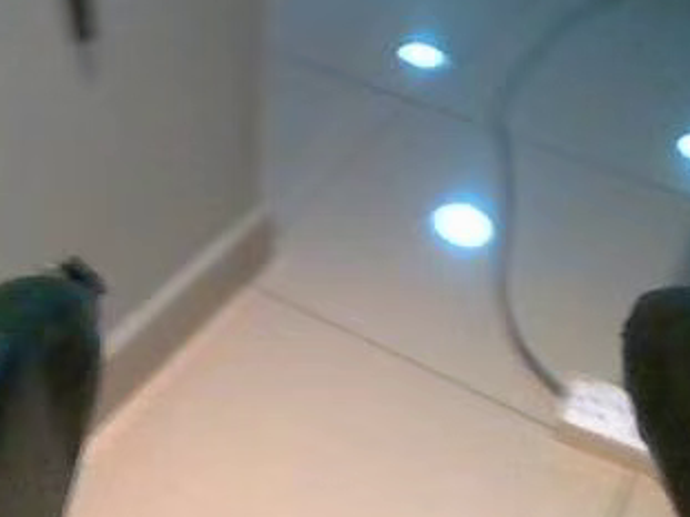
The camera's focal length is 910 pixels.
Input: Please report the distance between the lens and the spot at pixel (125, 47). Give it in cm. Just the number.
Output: 79.8
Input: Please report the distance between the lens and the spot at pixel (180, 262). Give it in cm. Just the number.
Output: 103.0
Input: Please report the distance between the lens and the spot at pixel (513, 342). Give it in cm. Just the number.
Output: 112.0
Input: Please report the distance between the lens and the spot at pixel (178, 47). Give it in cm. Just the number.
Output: 86.5
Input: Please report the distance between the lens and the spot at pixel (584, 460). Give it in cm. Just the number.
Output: 99.1
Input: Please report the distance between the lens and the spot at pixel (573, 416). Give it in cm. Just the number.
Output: 102.3
